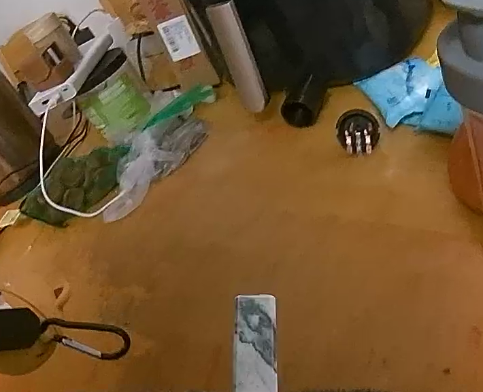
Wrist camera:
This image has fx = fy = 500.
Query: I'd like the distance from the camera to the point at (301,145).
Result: 526mm
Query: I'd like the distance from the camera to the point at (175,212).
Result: 535mm
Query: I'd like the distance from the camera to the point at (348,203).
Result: 431mm
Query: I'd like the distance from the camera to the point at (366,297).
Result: 350mm
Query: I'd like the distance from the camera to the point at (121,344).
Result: 424mm
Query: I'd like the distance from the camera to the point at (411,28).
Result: 564mm
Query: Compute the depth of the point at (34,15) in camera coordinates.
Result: 1384mm
